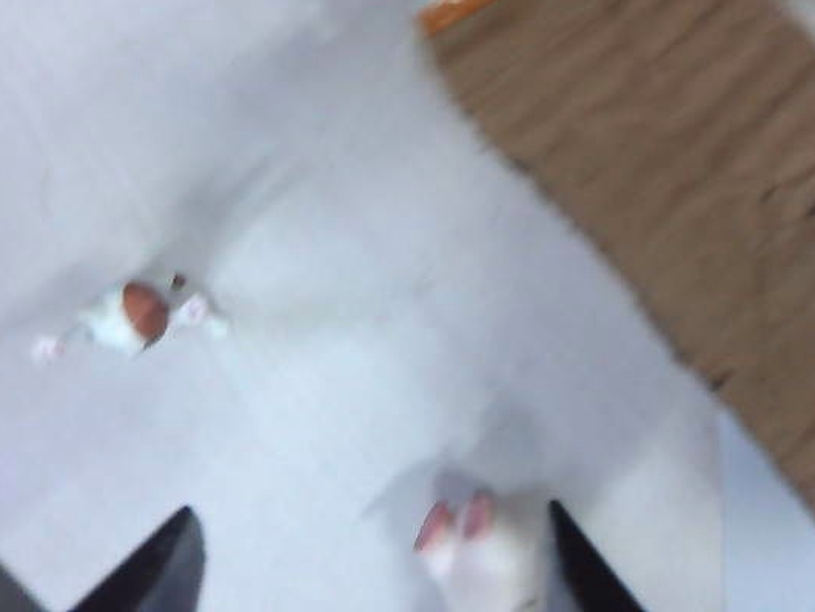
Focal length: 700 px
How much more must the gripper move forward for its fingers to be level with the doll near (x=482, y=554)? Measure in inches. Around 2.7 in.
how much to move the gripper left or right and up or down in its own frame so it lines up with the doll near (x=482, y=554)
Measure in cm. 1.9 cm right / 11.0 cm down.
